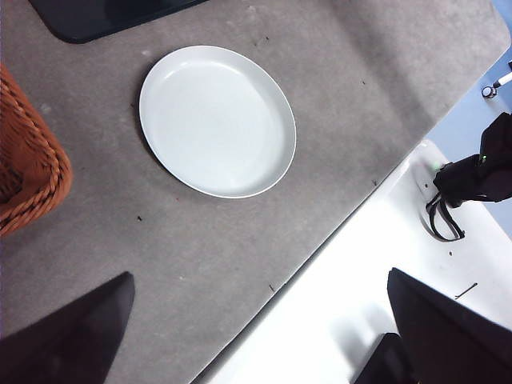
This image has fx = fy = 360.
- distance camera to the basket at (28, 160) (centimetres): 29.6
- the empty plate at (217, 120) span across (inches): 7.4
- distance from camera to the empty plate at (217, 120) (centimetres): 42.6
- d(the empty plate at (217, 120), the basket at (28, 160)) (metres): 0.197
